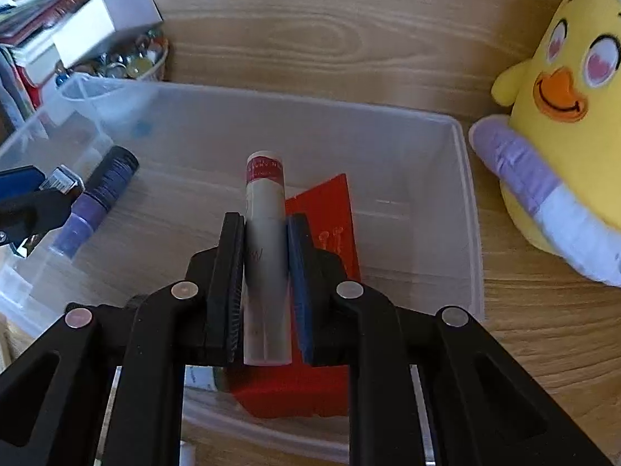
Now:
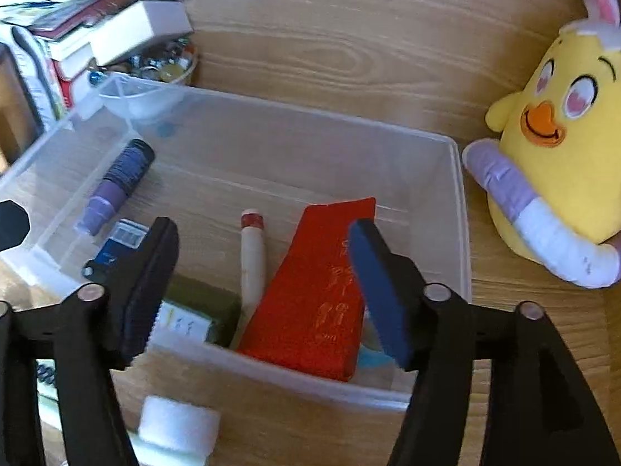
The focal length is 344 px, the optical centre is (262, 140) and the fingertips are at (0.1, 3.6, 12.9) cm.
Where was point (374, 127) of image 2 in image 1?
[366, 111]
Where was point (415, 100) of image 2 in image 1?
[410, 76]
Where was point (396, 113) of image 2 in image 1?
[390, 92]
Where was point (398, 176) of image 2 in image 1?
[396, 164]
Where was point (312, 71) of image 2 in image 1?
[293, 53]
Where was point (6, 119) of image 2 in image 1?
out of view
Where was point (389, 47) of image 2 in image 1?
[375, 19]
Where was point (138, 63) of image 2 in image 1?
[105, 60]
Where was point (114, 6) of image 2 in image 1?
[73, 3]
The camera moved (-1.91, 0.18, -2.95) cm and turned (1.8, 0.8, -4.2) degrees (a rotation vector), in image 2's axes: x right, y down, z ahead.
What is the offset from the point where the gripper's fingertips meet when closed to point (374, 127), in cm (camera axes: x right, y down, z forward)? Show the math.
Same point in image 1: (366, 111)
Lens distortion: too large to triangulate
Depth by eye ~ 20.6 cm
Right of the camera ~ 7.0 cm
Down from the camera ~ -0.8 cm
Offset = (right, down, depth) - fingertips = (7.0, -0.8, 20.6) - (0.1, 3.6, 12.9) = (6.9, -4.4, 7.7) cm
If I closed now, would that point be between the fingertips? no
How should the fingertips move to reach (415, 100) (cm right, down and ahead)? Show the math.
Same point in image 1: (410, 76)
Lens distortion: too large to triangulate
Depth by eye ~ 30.1 cm
Right of the camera ~ 14.4 cm
Down from the camera ~ -3.8 cm
Offset = (right, down, depth) - fingertips = (14.4, -3.8, 30.1) - (0.1, 3.6, 12.9) = (14.3, -7.4, 17.2) cm
If I closed now, would that point be between the fingertips? no
